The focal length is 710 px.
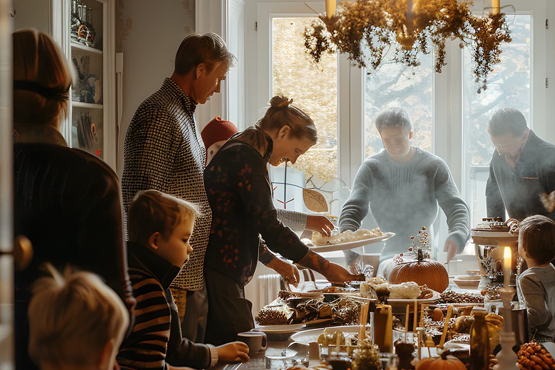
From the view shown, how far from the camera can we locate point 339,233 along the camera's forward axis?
3.19 metres

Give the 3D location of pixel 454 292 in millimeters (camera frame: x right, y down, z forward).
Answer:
(693, 421, 2723)

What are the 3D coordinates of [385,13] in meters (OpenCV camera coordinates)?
(0.36, -0.57, 2.39)

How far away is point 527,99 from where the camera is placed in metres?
4.08

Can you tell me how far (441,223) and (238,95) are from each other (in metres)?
1.42

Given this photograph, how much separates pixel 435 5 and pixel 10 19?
143cm

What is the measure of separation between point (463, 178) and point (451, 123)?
1.10 ft

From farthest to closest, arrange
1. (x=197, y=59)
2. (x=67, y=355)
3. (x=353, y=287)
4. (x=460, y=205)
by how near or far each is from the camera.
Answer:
(x=460, y=205), (x=353, y=287), (x=197, y=59), (x=67, y=355)

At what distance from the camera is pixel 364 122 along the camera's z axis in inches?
169

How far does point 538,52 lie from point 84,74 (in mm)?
2810

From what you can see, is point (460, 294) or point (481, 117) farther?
point (481, 117)

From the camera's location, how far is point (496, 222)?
9.55 feet

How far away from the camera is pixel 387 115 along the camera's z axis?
3964 millimetres

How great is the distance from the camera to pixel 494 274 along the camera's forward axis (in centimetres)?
280

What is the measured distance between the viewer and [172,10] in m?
4.04

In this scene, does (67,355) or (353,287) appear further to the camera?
(353,287)

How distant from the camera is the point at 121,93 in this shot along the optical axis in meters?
3.71

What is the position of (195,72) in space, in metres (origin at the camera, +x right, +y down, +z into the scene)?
(-0.26, -0.35, 2.33)

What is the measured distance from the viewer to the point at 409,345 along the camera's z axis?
5.00 ft

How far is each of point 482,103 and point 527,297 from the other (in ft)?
7.24

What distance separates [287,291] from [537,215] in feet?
4.25

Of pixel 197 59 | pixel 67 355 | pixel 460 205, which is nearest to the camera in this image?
pixel 67 355
